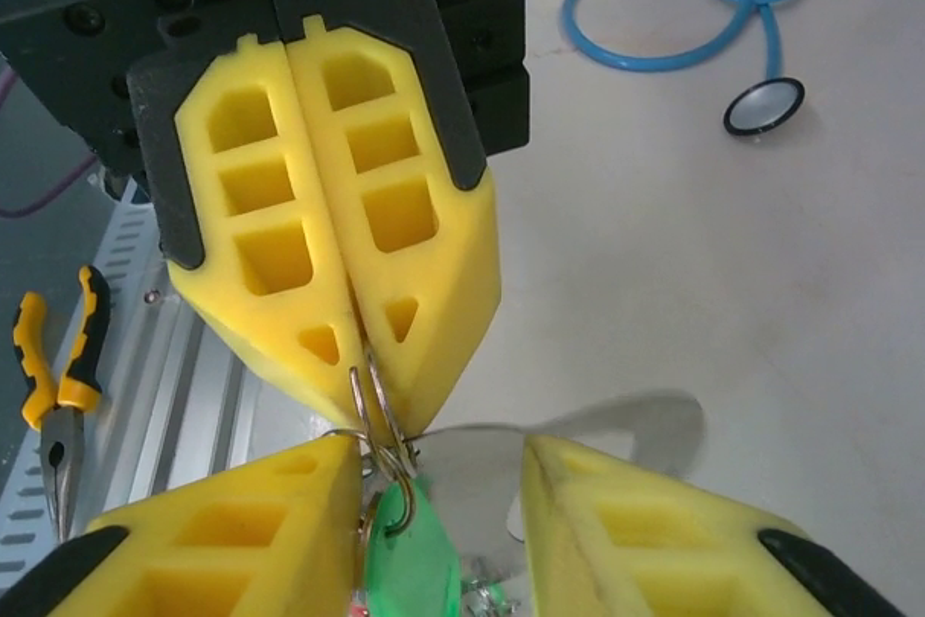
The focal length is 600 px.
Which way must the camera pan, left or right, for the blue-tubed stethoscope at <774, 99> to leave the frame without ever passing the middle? Left
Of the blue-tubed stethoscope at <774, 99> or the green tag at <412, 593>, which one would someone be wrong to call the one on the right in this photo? The green tag
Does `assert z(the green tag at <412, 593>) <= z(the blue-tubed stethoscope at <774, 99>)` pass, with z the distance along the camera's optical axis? Yes
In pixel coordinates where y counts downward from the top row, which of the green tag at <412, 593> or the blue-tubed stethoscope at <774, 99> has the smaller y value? The blue-tubed stethoscope
